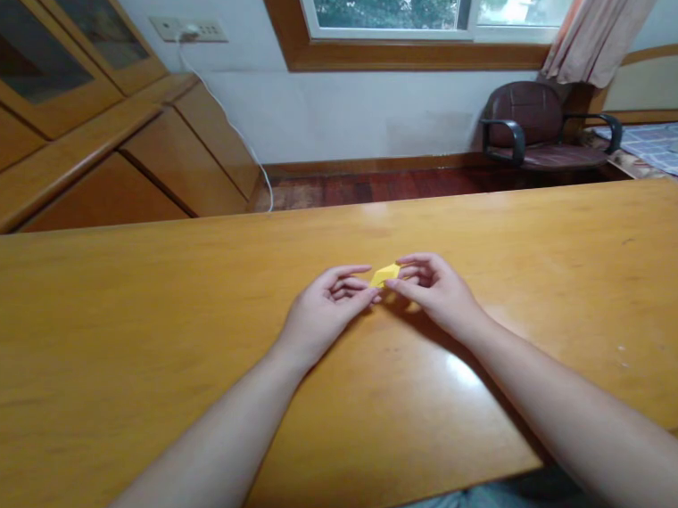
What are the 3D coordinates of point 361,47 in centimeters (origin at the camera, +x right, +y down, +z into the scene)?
(8.3, -123.6, 117.0)

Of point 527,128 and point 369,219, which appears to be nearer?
point 369,219

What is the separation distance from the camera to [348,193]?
5.505 feet

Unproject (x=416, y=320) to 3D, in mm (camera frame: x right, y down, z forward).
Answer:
(100, 115, 364)

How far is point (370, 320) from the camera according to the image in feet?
1.24

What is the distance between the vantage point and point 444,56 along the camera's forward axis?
1141 mm

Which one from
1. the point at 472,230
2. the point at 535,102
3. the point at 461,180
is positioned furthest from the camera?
the point at 461,180

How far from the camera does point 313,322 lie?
309 millimetres

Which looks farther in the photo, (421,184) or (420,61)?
(421,184)

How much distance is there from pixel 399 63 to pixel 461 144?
65.3 cm

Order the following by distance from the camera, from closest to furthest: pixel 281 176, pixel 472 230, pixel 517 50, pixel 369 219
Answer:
1. pixel 472 230
2. pixel 369 219
3. pixel 517 50
4. pixel 281 176

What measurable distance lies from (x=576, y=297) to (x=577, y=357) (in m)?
0.10

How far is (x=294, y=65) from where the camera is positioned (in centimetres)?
127.2

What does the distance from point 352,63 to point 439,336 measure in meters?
1.61

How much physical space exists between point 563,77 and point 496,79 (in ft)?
1.09

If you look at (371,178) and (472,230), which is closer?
(472,230)

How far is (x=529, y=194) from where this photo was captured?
0.47 m

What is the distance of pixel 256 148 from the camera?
1725 millimetres

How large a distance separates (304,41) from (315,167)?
2.684 feet

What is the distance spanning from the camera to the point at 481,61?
112.5cm

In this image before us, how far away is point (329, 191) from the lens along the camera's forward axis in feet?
5.72

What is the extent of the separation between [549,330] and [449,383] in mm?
153

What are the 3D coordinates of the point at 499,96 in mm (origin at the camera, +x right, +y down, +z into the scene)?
(814, -1109, 1206)
